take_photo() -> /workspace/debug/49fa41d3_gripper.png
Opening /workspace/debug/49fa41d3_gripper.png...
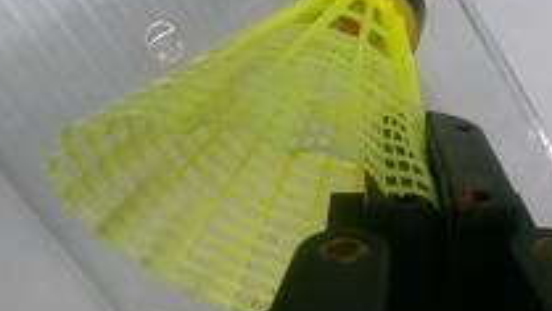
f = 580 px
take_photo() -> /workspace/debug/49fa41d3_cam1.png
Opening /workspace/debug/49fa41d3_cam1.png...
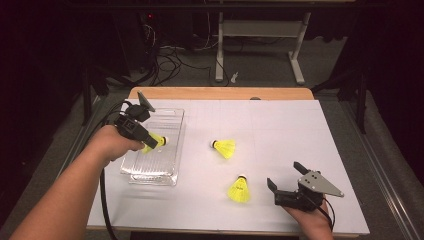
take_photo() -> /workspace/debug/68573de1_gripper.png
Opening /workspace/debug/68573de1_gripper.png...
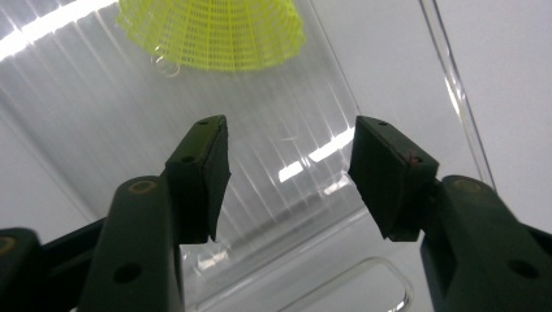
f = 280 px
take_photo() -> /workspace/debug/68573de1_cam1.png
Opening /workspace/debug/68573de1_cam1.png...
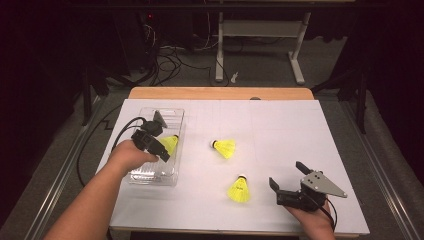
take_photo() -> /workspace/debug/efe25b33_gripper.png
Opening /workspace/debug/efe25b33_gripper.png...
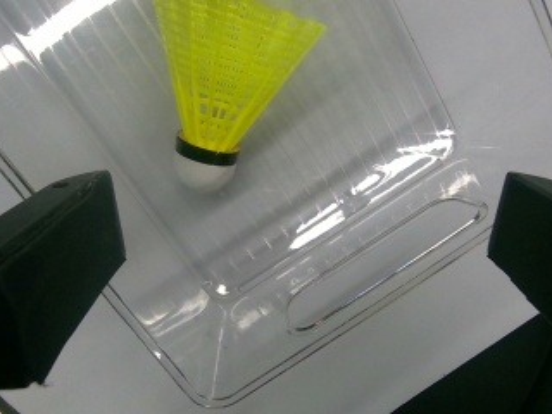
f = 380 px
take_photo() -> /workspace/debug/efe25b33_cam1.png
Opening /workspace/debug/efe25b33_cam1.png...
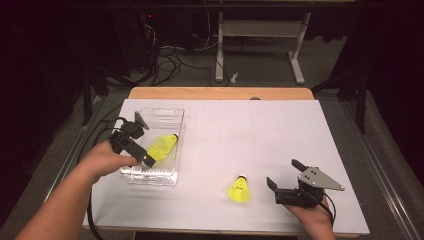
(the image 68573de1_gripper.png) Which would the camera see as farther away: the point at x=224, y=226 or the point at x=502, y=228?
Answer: the point at x=224, y=226
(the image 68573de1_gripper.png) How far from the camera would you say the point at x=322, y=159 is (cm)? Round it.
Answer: 16 centimeters
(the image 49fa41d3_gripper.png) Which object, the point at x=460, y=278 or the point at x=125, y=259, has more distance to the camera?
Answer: the point at x=125, y=259
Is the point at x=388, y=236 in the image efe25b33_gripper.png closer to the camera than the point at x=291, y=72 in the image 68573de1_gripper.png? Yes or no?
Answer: no
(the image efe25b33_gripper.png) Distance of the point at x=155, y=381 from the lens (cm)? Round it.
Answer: 20 centimeters
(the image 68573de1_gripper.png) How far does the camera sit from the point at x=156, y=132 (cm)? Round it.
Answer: 14 centimeters
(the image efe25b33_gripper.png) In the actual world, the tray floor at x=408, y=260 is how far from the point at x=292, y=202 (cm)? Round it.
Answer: 7 centimeters
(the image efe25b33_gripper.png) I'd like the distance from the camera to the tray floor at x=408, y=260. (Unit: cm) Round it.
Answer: 20 centimeters
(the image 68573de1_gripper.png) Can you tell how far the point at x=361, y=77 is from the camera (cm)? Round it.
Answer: 15 centimeters
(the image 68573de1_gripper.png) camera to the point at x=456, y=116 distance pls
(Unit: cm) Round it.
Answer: 17 centimeters
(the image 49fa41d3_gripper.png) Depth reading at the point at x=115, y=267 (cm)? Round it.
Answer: 23 centimeters
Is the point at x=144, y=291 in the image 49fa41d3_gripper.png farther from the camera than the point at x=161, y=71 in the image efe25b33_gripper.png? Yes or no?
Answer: yes
